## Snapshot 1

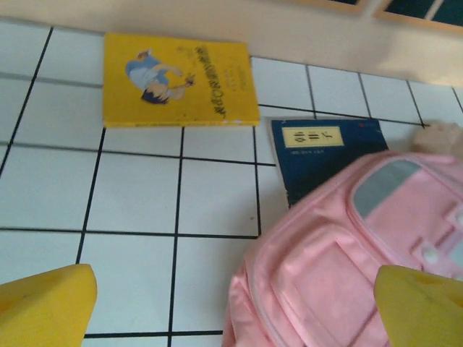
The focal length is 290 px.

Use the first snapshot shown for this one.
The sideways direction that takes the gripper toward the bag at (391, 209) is right.
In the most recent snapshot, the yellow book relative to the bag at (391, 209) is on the left.
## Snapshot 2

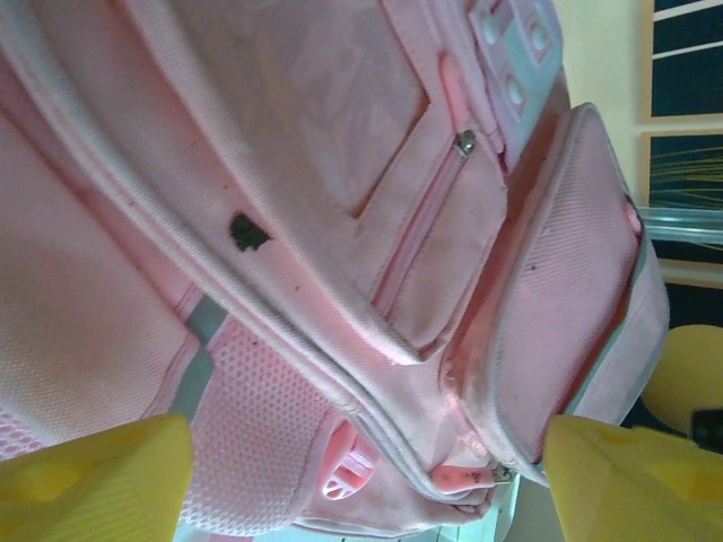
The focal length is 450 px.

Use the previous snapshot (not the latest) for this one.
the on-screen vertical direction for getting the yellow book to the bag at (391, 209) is down
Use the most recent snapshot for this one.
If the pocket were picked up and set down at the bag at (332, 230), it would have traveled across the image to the left.
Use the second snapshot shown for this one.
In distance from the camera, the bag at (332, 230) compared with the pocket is closer.
